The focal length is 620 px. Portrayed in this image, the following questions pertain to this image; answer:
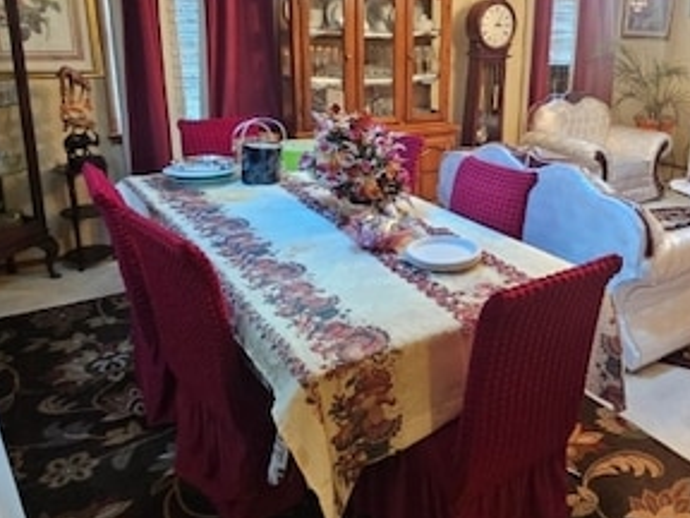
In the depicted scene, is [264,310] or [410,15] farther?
[410,15]

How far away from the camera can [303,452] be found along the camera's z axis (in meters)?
1.47

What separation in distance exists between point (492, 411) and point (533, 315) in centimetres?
27

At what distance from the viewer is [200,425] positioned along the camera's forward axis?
2083 millimetres

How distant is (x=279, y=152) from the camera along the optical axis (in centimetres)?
278

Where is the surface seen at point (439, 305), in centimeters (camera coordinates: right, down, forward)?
(26, 11, 163)

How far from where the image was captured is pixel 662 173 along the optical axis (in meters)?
5.69

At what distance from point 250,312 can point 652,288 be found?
1.81m

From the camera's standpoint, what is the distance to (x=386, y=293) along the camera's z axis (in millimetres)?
1707

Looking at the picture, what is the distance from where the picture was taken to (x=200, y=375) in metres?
1.89

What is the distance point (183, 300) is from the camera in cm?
173

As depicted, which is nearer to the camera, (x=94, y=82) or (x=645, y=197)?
(x=94, y=82)

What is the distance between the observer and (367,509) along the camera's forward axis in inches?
77.1

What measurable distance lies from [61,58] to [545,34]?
3678mm

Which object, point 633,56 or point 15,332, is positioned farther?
point 633,56

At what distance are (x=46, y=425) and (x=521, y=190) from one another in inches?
76.3

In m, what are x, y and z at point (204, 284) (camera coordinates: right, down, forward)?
(-0.32, 0.05, 1.62)

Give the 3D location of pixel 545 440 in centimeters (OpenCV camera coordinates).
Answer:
(55, 47, 165)

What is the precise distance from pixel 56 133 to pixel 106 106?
1.02 ft

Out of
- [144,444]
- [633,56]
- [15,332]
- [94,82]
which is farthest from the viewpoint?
[633,56]

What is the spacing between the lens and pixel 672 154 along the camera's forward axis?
18.9 feet

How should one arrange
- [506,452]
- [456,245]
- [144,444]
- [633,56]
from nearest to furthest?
[506,452]
[456,245]
[144,444]
[633,56]

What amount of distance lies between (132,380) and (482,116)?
11.0 feet
